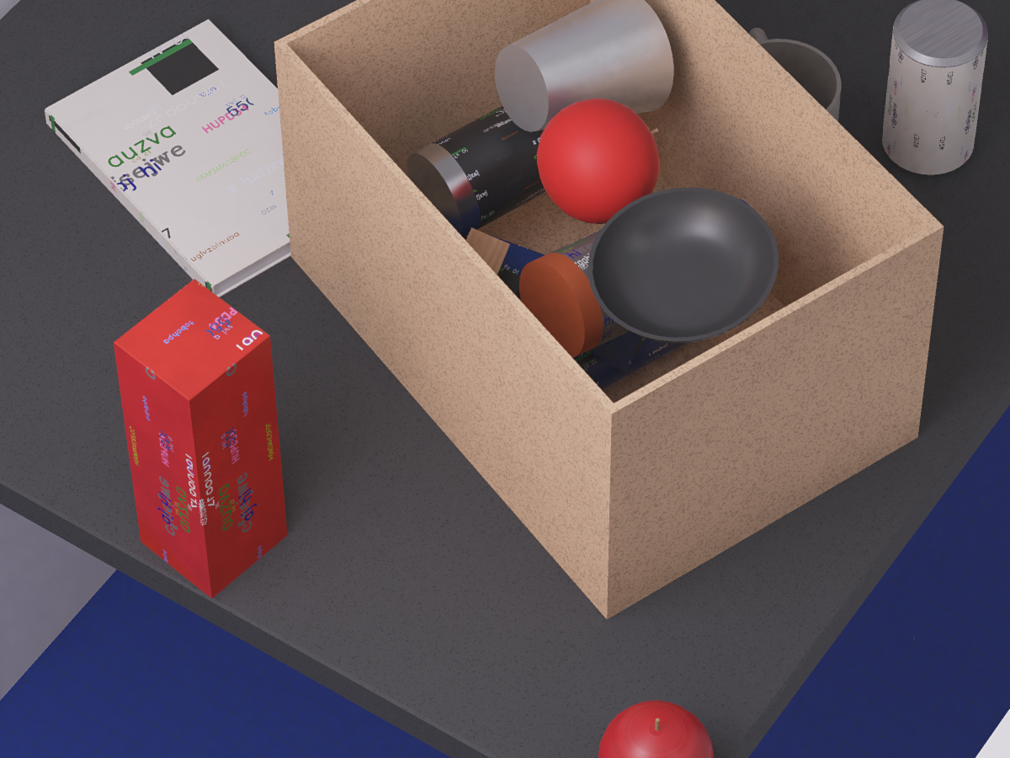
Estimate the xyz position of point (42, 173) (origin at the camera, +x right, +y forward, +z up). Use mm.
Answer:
(-332, 2822, 148)

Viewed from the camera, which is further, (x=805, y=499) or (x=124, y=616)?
(x=124, y=616)

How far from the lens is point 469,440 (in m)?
2.64

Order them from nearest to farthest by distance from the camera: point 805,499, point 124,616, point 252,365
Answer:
point 252,365 < point 805,499 < point 124,616

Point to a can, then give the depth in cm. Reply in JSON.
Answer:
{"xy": [934, 86], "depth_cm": 273.6}

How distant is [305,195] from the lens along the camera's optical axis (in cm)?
268.7

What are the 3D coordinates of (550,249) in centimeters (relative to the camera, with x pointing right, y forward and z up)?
(3.2, 277.1, 9.1)

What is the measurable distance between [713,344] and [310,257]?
286 mm

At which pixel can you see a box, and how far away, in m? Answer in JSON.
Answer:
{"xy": [202, 436], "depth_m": 2.461}

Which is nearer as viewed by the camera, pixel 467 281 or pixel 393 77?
pixel 467 281

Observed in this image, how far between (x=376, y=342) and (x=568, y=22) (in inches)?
10.17

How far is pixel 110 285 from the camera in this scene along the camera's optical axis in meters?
2.76

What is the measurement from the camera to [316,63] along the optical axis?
2632mm

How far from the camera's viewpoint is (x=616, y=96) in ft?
8.68

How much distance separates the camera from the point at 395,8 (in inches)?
104.06

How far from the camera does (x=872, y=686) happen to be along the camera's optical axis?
3517 millimetres

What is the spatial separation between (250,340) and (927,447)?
0.50 m

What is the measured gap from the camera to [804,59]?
109.63 inches

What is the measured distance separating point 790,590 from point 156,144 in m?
0.58
